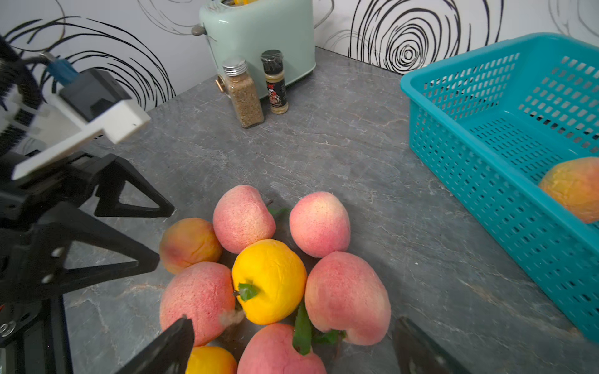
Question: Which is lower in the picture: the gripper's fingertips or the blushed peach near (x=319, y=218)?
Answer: The gripper's fingertips are lower in the picture.

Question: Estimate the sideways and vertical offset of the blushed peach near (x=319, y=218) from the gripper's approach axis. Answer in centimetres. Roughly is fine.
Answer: The gripper should go 3 cm right and 4 cm down.

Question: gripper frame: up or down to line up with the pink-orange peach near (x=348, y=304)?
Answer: Go down.

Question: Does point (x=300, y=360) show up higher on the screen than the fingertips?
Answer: No.

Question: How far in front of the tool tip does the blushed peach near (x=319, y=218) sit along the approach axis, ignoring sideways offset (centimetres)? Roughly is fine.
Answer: 13 cm or so.

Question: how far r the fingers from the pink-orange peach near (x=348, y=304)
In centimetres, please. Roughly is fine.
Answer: Something like 10 cm.

